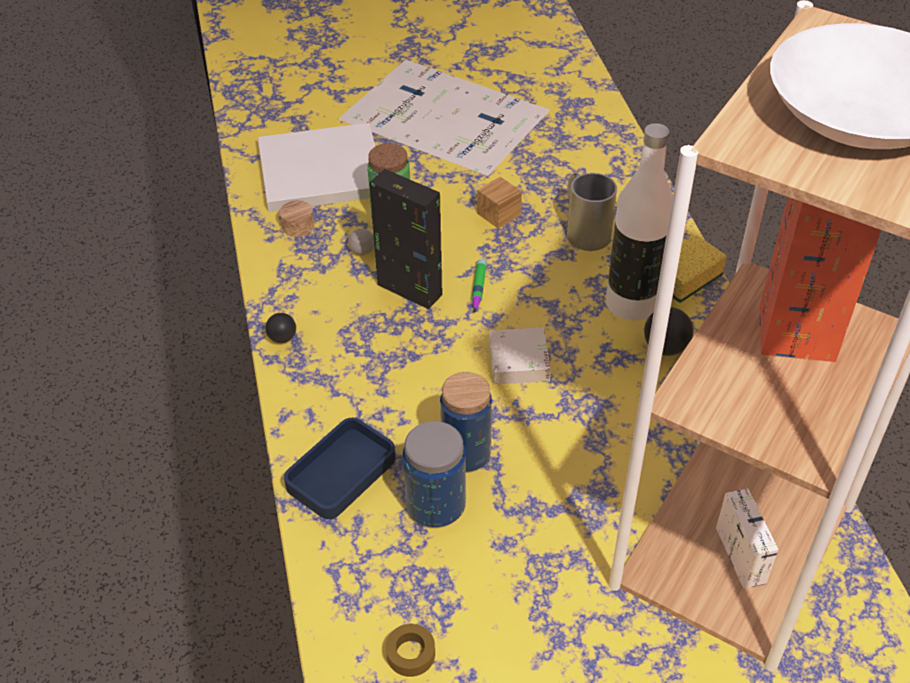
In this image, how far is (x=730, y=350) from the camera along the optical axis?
1.17 m

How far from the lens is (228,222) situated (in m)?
3.18

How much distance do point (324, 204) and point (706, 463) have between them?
73.5 centimetres

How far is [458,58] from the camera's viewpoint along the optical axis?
2.10 metres

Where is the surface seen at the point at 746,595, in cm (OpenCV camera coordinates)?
(33.4, 29.1, 132.7)

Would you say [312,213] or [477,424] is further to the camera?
[312,213]

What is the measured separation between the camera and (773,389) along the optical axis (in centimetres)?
113.2

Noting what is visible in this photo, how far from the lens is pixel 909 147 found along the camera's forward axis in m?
0.89

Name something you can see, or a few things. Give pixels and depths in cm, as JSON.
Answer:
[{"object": "box", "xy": [316, 165], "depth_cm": 185.4}]

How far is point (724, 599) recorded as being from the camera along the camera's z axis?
4.341 ft

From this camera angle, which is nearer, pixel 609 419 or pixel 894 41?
pixel 894 41

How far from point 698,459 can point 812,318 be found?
38.6 centimetres

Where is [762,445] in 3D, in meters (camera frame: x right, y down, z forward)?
(0.287, 0.098, 1.084)

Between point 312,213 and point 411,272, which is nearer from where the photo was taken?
point 411,272

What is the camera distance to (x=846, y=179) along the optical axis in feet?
2.84

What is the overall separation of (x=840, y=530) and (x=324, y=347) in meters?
0.71

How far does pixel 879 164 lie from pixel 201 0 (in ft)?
5.49

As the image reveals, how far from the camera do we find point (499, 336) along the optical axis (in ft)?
5.21
